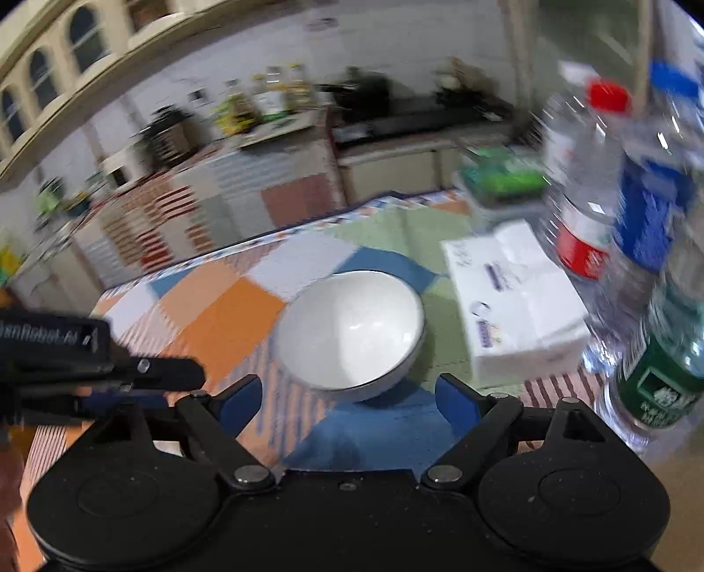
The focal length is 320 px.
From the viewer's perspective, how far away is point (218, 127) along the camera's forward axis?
52.10 inches

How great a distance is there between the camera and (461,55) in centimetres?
110.5

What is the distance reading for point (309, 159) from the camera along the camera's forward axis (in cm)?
107.6

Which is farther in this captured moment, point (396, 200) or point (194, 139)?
point (194, 139)

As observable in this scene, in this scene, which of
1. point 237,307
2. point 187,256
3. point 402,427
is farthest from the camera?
point 187,256

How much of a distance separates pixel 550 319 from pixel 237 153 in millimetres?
1140

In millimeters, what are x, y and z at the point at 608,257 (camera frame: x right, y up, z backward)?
(178, 34, -168)

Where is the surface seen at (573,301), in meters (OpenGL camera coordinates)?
(0.161, 0.004, -0.192)

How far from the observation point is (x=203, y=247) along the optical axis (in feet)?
4.274

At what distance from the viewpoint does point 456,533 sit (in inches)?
1.64

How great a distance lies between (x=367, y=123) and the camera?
1.060 metres

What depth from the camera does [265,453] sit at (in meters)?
0.246

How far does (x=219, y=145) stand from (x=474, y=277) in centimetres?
134.5

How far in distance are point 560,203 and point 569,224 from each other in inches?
0.91

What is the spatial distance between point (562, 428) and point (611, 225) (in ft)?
0.565

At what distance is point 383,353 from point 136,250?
4.782ft

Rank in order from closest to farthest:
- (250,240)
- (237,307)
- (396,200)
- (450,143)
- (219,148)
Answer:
(237,307) → (396,200) → (250,240) → (450,143) → (219,148)

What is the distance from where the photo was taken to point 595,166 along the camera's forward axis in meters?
0.158

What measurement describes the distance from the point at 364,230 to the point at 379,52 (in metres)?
1.231

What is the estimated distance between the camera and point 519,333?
8.07 inches

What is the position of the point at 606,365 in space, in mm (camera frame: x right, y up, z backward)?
(184, -41, -176)

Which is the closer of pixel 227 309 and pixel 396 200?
pixel 227 309
